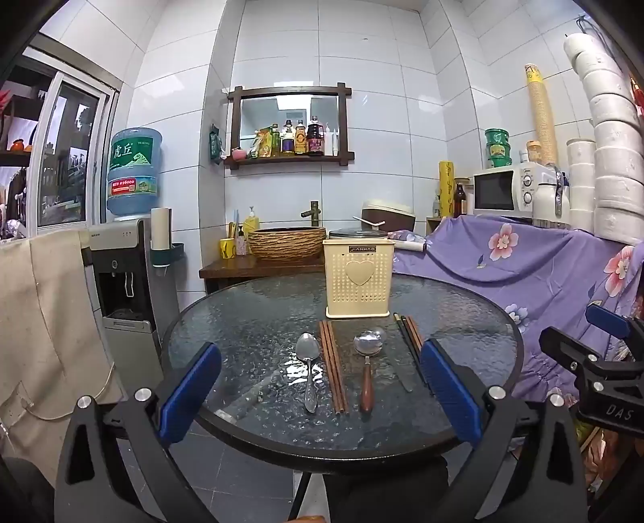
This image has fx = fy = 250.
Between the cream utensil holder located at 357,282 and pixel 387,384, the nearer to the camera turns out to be pixel 387,384.
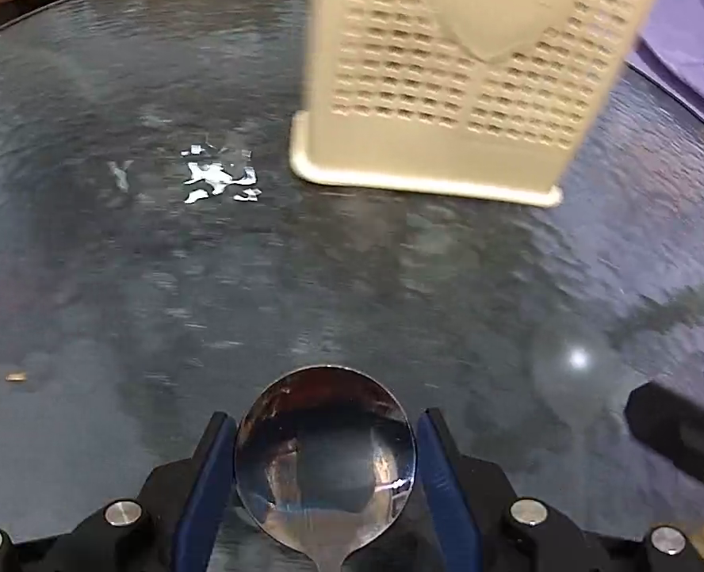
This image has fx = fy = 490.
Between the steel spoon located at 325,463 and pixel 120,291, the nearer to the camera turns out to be the steel spoon located at 325,463.
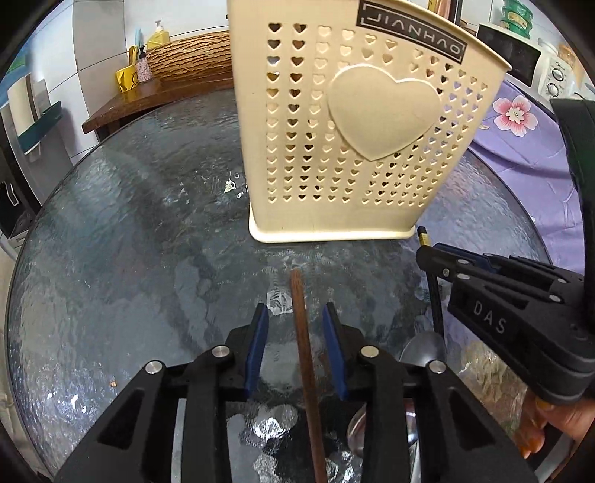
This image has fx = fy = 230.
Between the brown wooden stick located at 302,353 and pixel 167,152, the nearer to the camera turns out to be the brown wooden stick located at 302,353.
